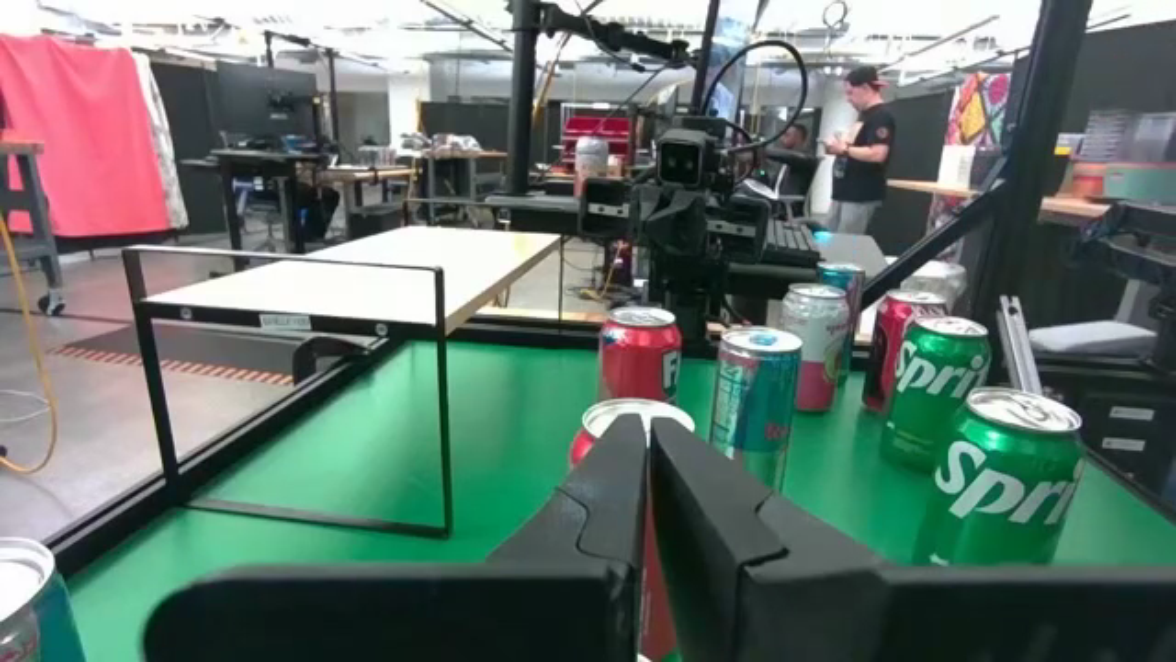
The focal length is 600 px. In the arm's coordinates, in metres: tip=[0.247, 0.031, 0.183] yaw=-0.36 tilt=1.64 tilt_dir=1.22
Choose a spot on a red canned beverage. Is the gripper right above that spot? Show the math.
Red canned beverage: pixel (638, 331)
Spot straight below the gripper: below the picture
Error right in the picture ≈ 0.025 m
Error up in the picture ≈ 0.337 m
Picture right, in the arm's axes = (cos(yaw), sin(yaw)) = (cos(-0.36), sin(-0.36)) = (0.936, -0.352)
Picture up, in the arm's axes = (-sin(yaw), cos(yaw)) = (0.352, 0.936)
Move = error right × picture right + error up × picture up = 0.025 × (0.936, -0.352) + 0.337 × (0.352, 0.936) = (0.142, 0.307) m
Target = tip + move = (0.247, 0.031) + (0.142, 0.307) = (0.389, 0.338) m
Distance to move = √(0.142² + 0.307²) = 0.338 m
Lined up (within 0.02 m)? 0.338 ≥ 0.02, so no
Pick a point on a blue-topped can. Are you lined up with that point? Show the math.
Blue-topped can: pixel (757, 376)
Spot straight below the gripper: below the picture
Error right in the picture ≈ 0.094 m
Error up in the picture ≈ 0.251 m
Picture right, in the arm's axes = (cos(yaw), sin(yaw)) = (cos(-0.36), sin(-0.36)) = (0.936, -0.352)
Picture up, in the arm's axes = (-sin(yaw), cos(yaw)) = (0.352, 0.936)
Move = error right × picture right + error up × picture up = 0.094 × (0.936, -0.352) + 0.251 × (0.352, 0.936) = (0.176, 0.202) m
Target = tip + move = (0.247, 0.031) + (0.176, 0.202) = (0.423, 0.233) m
Distance to move = √(0.176² + 0.202²) = 0.268 m
Lined up (within 0.02 m)? 0.268 ≥ 0.02, so no
